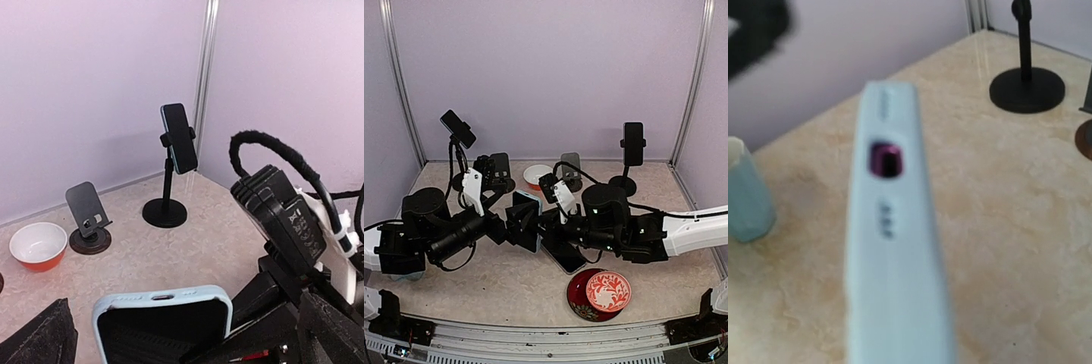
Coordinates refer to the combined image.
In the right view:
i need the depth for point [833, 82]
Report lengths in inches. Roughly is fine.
27 inches.
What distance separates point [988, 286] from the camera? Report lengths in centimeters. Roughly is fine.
Roughly 35 centimeters.
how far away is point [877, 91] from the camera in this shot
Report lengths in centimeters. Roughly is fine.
Somewhere near 8 centimeters.
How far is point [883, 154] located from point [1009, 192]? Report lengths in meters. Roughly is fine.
Roughly 0.38 meters in a straight line.
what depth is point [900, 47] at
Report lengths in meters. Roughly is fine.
Its depth is about 0.73 meters.
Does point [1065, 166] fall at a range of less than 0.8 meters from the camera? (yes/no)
Yes.
